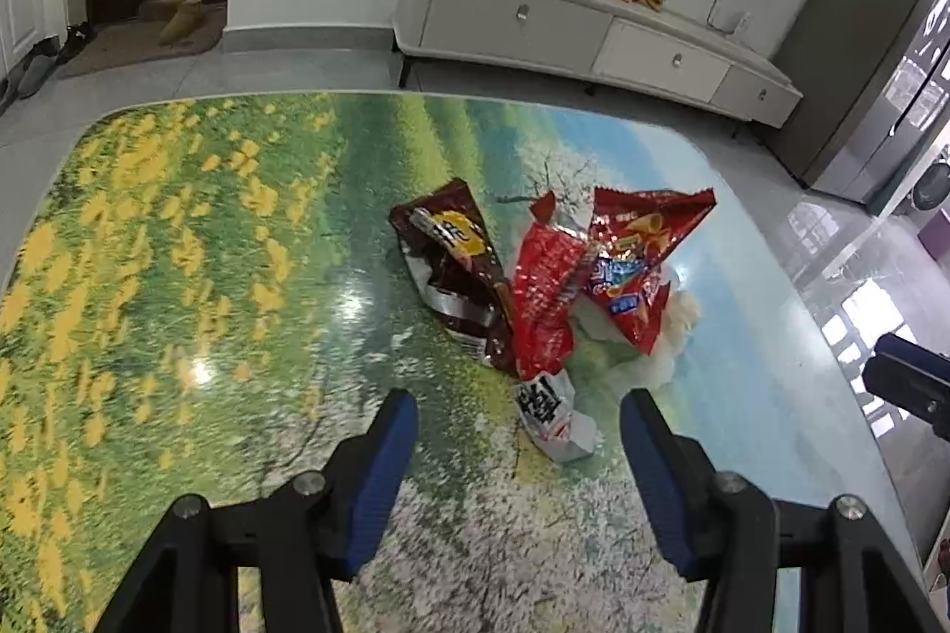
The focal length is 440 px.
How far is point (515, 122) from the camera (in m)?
0.341
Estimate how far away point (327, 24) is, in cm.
120.5
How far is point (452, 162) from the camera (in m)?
0.285
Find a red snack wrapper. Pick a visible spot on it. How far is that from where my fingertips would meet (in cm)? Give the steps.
Where the fingertips would meet: pixel (519, 396), depth ≈ 13.1 cm
Red snack wrapper: pixel (556, 256), depth ≈ 18.8 cm
Ahead = object depth − fingertip depth = 18.8 − 13.1 = 5.7 cm
Right of the fingertips ≈ 1.6 cm
Down from the fingertips ≈ -4.6 cm
Straight-line distance = √(ahead² + right² + down²) = √(5.7² + 1.6² + (-4.6)²) = 7.5 cm
